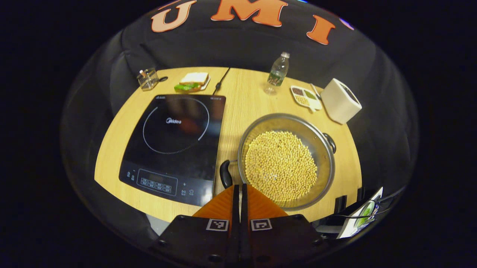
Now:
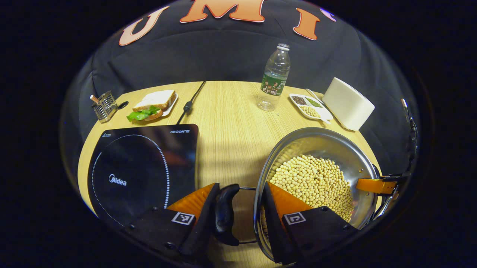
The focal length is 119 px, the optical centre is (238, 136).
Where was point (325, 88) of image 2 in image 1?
[325, 85]
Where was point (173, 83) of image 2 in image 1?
[203, 67]
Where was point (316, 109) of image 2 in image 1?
[309, 99]
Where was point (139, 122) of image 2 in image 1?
[183, 91]
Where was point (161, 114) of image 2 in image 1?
[200, 88]
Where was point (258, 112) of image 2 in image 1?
[264, 94]
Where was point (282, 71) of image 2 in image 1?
[282, 71]
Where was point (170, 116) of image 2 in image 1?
[205, 90]
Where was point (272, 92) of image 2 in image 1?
[274, 83]
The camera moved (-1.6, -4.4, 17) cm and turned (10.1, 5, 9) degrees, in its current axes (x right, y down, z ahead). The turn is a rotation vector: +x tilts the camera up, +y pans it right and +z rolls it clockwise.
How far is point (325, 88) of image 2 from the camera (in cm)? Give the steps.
Same point in image 1: (325, 85)
Lens distortion: too large to triangulate
Depth by eye ≈ 51.6 cm
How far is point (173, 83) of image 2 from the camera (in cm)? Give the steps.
Same point in image 1: (203, 67)
Lens distortion: too large to triangulate
Depth by eye ≈ 42.2 cm
